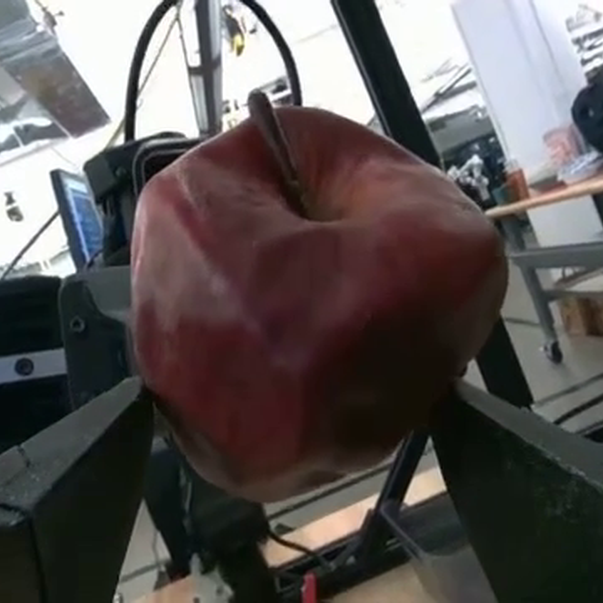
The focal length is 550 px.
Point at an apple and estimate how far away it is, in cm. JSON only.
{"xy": [309, 302], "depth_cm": 8.1}
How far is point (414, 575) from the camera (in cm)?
58.4
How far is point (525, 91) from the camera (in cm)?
355.0
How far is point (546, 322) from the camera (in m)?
3.396
